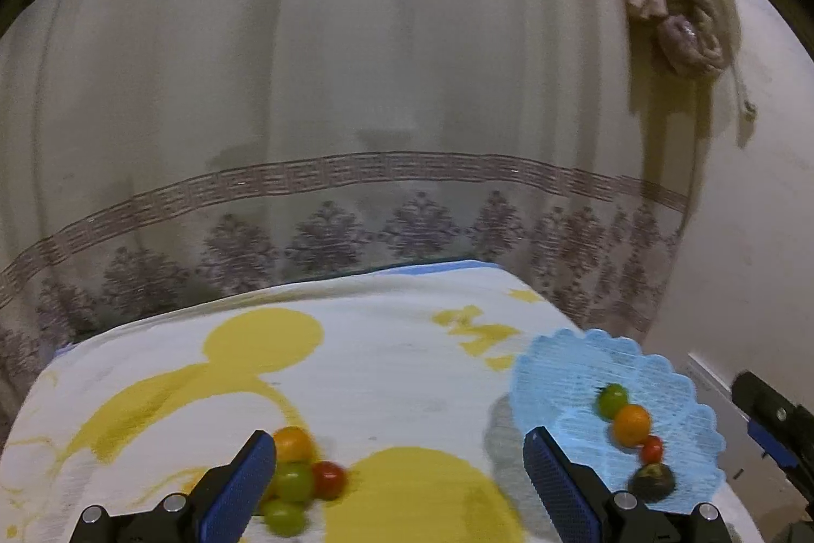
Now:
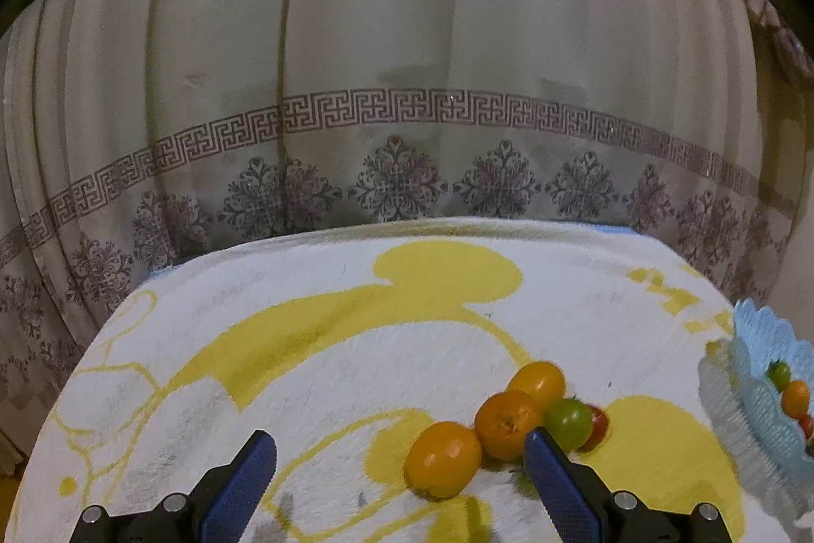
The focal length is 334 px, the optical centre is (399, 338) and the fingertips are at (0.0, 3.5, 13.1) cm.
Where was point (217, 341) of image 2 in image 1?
[93, 417]
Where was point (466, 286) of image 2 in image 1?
[267, 355]
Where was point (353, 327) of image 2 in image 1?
[175, 402]
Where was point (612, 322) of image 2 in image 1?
[396, 374]
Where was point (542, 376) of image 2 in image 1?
[288, 439]
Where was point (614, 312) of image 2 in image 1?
[405, 362]
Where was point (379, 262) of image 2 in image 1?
[208, 338]
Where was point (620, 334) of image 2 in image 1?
[401, 386]
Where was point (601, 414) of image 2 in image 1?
[334, 471]
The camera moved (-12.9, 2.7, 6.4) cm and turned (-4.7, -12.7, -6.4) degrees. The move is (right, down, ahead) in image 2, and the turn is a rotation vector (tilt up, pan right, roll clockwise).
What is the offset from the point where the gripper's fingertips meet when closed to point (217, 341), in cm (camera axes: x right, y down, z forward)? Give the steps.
Same point in image 1: (93, 417)
Lens distortion: too large to triangulate
Depth: about 25.0 cm
Right of the camera: about -15.2 cm
Down from the camera: about 0.2 cm
From the fingertips = (right, down, depth) - fingertips = (-15.2, 0.2, 25.0) - (0.0, 3.5, 13.1) = (-15.2, -3.3, 11.9) cm
Is that point where the fingertips would close? no
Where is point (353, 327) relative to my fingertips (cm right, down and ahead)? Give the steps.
Same point in image 1: (175, 402)
Lens distortion: too large to triangulate
Depth: about 26.8 cm
Right of the camera = (x - centre x) * depth / focal length = (353 - 399) * 26.8 / 334 = -3.7 cm
Down from the camera = (y - centre y) * depth / focal length = (327 - 338) * 26.8 / 334 = -0.9 cm
From the fingertips = (right, down, depth) - fingertips = (-3.7, -0.9, 26.8) - (0.0, 3.5, 13.1) = (-3.7, -4.4, 13.7) cm
Is that point where the fingertips would close? no
